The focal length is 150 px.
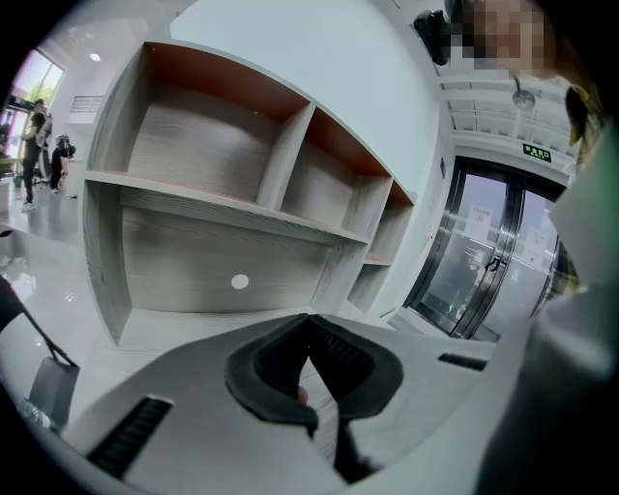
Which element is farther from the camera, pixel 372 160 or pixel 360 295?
pixel 360 295

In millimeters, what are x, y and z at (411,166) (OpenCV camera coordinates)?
(585, -441, 662)

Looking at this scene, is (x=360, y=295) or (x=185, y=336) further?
(x=360, y=295)

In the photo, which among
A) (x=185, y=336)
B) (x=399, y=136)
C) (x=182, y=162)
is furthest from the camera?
(x=399, y=136)

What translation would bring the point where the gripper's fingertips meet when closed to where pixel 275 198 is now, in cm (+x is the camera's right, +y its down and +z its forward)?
(-6.2, -13.0, 12.1)

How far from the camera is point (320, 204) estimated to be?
0.44 meters

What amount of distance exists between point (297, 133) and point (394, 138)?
58.3cm

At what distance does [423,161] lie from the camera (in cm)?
73.1

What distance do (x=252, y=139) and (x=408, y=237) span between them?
116.2 cm

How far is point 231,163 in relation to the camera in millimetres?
277

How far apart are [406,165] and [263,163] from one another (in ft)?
2.43

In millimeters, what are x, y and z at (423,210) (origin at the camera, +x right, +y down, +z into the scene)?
(992, -298, 1046)

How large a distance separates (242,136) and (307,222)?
246mm

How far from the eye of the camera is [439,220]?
1468mm

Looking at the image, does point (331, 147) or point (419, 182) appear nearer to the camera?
point (331, 147)

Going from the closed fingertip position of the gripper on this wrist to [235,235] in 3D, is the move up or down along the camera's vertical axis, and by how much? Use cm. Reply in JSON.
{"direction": "up", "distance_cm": 7.7}

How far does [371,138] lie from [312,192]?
0.34m

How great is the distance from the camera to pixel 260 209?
0.22m

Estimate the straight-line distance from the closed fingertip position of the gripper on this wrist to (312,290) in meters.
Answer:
0.47

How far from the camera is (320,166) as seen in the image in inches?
15.35

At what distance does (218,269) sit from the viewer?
34.2 centimetres

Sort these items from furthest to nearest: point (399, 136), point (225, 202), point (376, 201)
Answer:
1. point (399, 136)
2. point (376, 201)
3. point (225, 202)

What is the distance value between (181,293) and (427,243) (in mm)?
2128

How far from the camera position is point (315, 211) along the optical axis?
43.6cm

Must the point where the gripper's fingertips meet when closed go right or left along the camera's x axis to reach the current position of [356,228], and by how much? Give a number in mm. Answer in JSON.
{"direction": "right", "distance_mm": 150}

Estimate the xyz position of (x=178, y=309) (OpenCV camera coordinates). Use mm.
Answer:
(-360, 182, 306)

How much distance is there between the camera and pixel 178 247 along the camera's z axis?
10.64 inches
